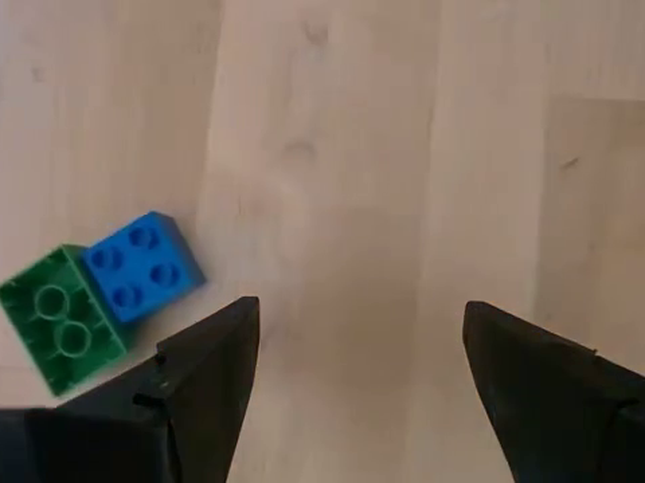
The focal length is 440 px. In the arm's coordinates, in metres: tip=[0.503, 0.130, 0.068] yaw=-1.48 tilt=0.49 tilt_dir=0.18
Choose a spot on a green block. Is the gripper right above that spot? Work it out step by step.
Green block: pixel (59, 318)
Where the gripper would land: (362, 315)
Offset right in the image ≈ -0.111 m
Offset up in the image ≈ 0.000 m
Image right, in the arm's axes = (cos(yaw), sin(yaw)) = (cos(-1.48), sin(-1.48)) = (0.091, -0.996)
Image up, in the arm's axes = (-sin(yaw), cos(yaw)) = (0.996, 0.091)
Move = offset right · image right + offset up · image up = -0.111 · (0.091, -0.996) + 0.000 · (0.996, 0.091) = (-0.010, 0.111) m
New position = tip + move = (0.503, 0.130) + (-0.010, 0.111) = (0.493, 0.241) m
Distance to move = √((-0.010)² + 0.111²) = 0.111 m
Lined up (within 0.02 m)? 0.111 ≥ 0.02, so no
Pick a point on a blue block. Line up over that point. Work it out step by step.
Blue block: pixel (144, 266)
Where the gripper would land: (362, 315)
Offset right in the image ≈ -0.081 m
Offset up in the image ≈ 0.019 m
Image right, in the arm's axes = (cos(yaw), sin(yaw)) = (cos(-1.48), sin(-1.48)) = (0.091, -0.996)
Image up, in the arm's axes = (-sin(yaw), cos(yaw)) = (0.996, 0.091)
Move = offset right · image right + offset up · image up = -0.081 · (0.091, -0.996) + 0.019 · (0.996, 0.091) = (0.012, 0.082) m
New position = tip + move = (0.503, 0.130) + (0.012, 0.082) = (0.515, 0.212) m
Distance to move = √(0.012² + 0.082²) = 0.083 m
Lined up before the move (within 0.02 m)? 0.083 ≥ 0.02, so no
